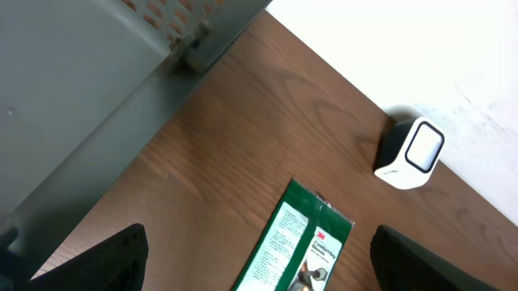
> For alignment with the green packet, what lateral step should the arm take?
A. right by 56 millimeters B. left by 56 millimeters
A
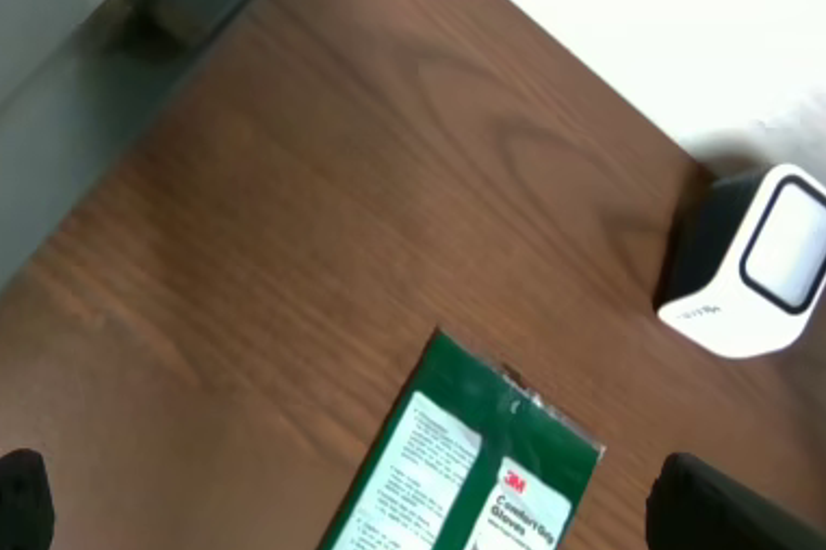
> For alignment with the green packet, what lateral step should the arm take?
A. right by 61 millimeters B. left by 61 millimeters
A
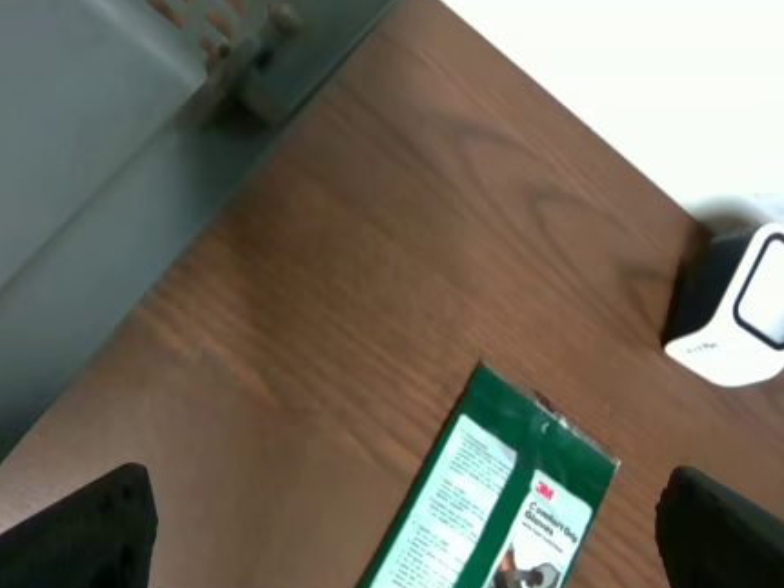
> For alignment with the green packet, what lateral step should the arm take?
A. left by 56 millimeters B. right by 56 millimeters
B
